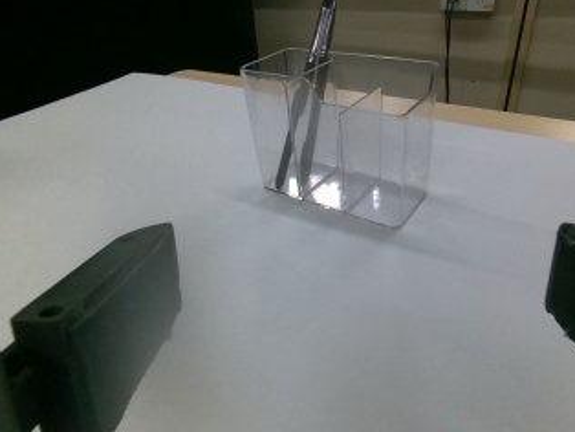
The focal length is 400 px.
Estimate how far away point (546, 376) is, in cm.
18.6
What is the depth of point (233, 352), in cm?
20.9
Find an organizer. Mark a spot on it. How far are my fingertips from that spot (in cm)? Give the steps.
Where the fingertips would meet: at (358, 234), depth ≈ 11.2 cm
Organizer: at (339, 114), depth ≈ 24.9 cm
Forward = object depth - fingertip depth = 24.9 - 11.2 = 13.7 cm
Right of the fingertips ≈ -0.1 cm
Down from the fingertips ≈ -6.7 cm
Distance = √(forward² + right² + down²) = √(13.7² + (-0.1)² + (-6.7)²) = 15.3 cm
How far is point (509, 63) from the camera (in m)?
1.35
